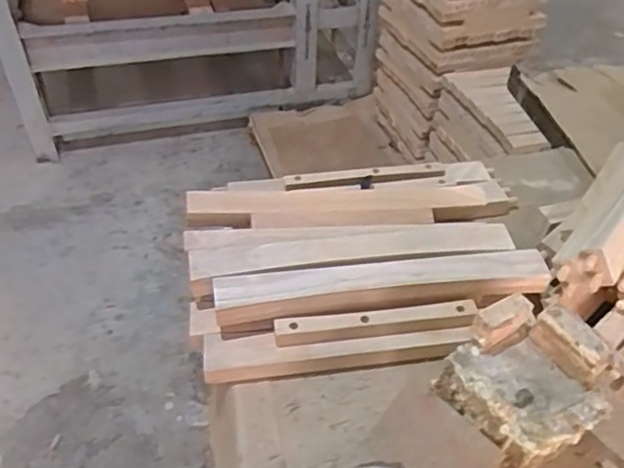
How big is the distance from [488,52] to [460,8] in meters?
0.212

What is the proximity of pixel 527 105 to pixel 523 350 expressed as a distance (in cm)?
74.6

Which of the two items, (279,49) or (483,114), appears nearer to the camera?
(483,114)

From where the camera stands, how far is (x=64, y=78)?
2309mm

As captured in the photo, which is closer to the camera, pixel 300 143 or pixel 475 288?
pixel 475 288

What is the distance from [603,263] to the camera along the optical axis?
0.653 metres

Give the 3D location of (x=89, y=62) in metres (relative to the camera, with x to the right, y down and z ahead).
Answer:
(-0.783, -0.606, 2.226)

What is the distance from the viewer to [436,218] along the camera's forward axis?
2.586 ft

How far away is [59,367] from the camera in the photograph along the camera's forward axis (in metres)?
1.700

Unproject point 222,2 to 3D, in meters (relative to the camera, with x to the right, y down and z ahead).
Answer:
(-0.358, -0.935, 2.521)

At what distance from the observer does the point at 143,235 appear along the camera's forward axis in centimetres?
206.0

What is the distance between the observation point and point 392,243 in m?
0.719

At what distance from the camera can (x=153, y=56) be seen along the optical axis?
2258mm

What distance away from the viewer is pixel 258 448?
606 millimetres

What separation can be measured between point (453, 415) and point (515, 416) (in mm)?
57

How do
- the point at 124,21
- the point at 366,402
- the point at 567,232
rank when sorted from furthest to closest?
the point at 124,21 > the point at 567,232 > the point at 366,402

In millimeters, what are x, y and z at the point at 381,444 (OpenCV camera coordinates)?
(63, 191, 545)

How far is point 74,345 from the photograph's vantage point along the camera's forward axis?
1744 millimetres

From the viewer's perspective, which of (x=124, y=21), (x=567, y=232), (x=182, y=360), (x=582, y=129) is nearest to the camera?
(x=567, y=232)

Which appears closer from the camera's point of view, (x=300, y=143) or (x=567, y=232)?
(x=567, y=232)

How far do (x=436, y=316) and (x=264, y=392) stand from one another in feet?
0.679

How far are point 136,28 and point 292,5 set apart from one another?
22.15 inches

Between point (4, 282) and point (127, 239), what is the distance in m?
0.384
